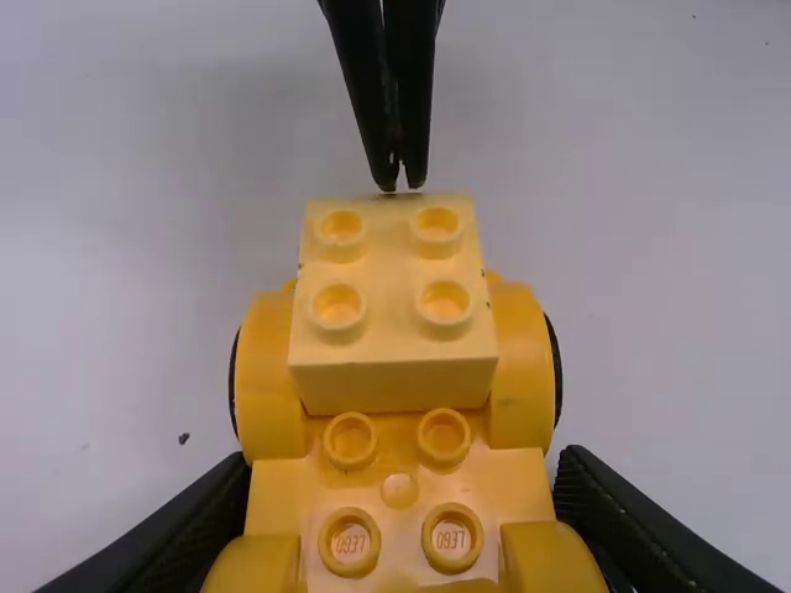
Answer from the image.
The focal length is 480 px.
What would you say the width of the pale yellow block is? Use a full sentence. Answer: The pale yellow block measures 1.3 inches across.
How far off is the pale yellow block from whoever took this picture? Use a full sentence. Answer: Looking through the camera, the pale yellow block is about 3.2 inches away.
